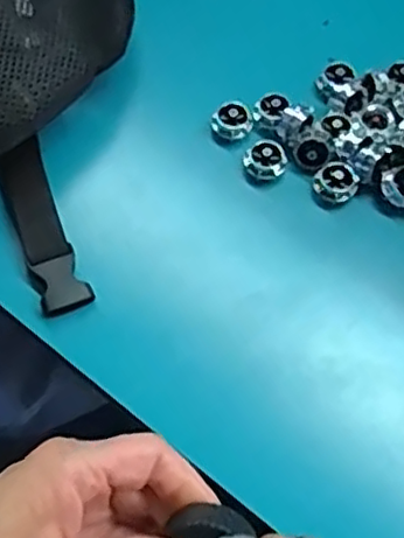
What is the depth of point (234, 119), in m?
0.463
